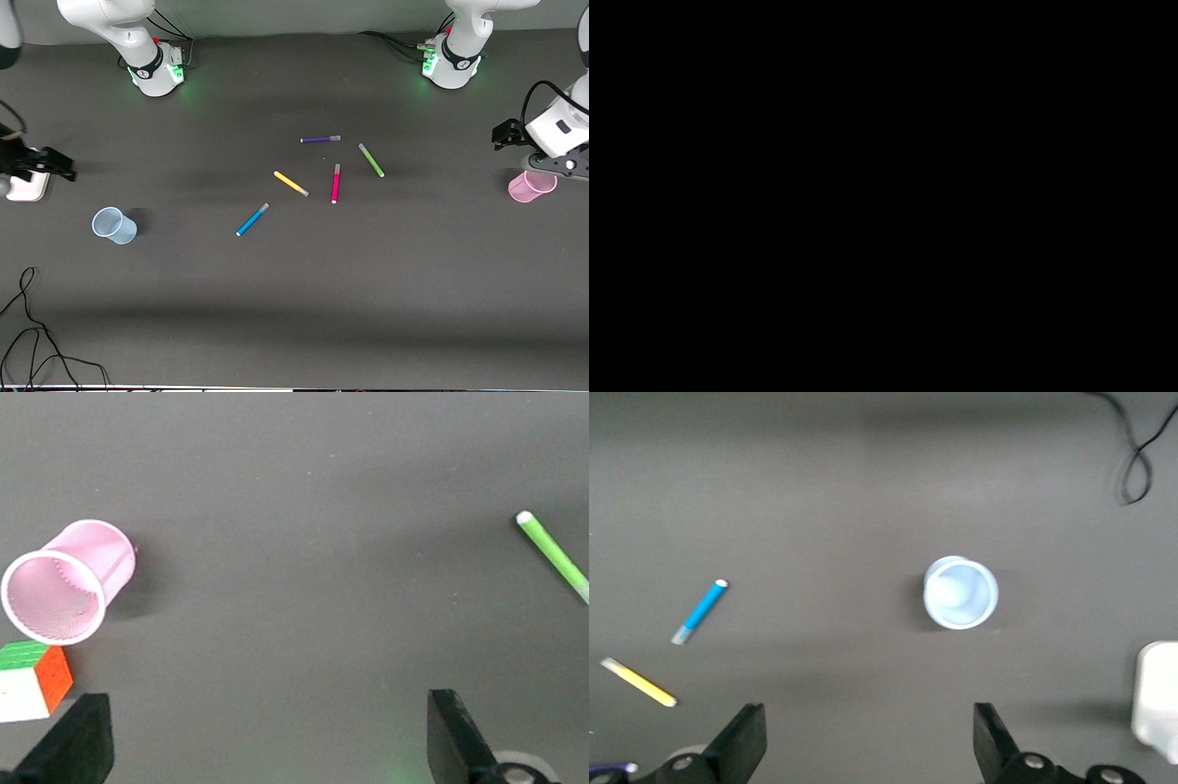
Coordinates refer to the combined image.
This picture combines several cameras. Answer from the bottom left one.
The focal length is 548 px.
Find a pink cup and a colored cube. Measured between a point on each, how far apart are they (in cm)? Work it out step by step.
Pink cup: at (66, 588), depth ≈ 53.5 cm
Colored cube: at (27, 682), depth ≈ 54.1 cm
Difference across the image ≈ 10.3 cm
Depth difference = 54.1 − 53.5 = 0.6 cm
Distance = √(difference across the image² + depth difference²) = √(10.3² + 0.6²) = 10.3 cm
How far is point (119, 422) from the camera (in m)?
0.516
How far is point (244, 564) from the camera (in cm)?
55.9
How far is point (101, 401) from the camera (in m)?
0.510
